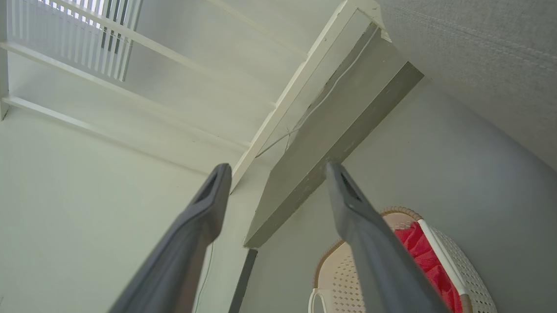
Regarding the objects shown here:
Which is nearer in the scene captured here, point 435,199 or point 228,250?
point 435,199

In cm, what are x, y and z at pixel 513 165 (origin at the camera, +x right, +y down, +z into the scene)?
(38.8, 1.5, 39.4)

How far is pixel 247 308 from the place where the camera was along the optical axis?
99.3cm

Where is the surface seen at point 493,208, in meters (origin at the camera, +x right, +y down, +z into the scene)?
(0.355, 0.086, 0.398)

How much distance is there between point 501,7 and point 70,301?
1252 mm

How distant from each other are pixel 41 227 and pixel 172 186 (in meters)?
0.434

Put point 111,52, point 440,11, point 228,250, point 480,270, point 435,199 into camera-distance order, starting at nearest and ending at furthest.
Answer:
point 440,11
point 480,270
point 435,199
point 111,52
point 228,250

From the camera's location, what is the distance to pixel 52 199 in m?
0.774

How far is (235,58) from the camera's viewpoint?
3.070 ft

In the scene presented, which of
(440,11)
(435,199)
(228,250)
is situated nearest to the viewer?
(440,11)

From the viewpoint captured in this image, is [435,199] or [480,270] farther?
[435,199]

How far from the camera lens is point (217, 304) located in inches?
40.24

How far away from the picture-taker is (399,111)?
2.183 feet

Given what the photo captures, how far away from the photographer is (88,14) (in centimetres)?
59.9

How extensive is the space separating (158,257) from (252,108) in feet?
3.338

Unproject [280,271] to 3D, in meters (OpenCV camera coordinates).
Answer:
(0.007, 0.424, 0.890)

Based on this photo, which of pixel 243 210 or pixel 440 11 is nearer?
pixel 440 11

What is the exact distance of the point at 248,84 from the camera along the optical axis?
3.298ft

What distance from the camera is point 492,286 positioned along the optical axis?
14.10 inches

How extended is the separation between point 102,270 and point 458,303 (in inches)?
41.13

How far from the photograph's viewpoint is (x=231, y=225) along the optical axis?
105.9 cm

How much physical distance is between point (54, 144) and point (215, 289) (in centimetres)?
82.8

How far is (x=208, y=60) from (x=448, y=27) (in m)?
0.861
